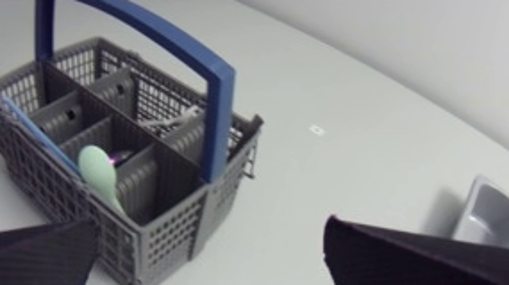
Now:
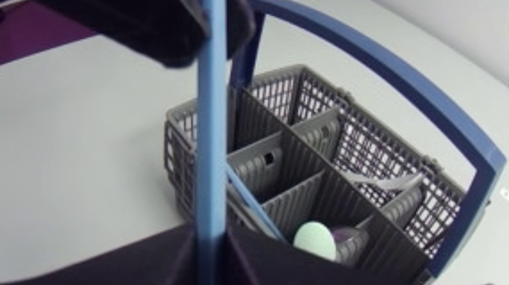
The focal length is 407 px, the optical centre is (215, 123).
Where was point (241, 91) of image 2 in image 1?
[46, 64]
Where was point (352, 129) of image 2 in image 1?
[143, 83]
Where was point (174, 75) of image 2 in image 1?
[3, 67]
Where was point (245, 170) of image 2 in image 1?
[51, 126]
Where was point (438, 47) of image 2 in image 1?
[252, 15]
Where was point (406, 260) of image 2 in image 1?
[189, 179]
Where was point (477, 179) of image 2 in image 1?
[211, 88]
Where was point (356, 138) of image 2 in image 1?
[147, 90]
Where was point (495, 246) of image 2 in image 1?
[308, 175]
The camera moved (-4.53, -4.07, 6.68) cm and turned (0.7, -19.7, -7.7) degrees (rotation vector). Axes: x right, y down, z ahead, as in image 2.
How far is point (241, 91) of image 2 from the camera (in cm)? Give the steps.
Same point in image 1: (46, 64)
Lens distortion: too large to triangulate
Estimated depth ≈ 34.6 cm
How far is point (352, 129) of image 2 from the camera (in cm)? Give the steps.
Same point in image 1: (143, 83)
Lens distortion: too large to triangulate
Estimated depth ≈ 34.6 cm
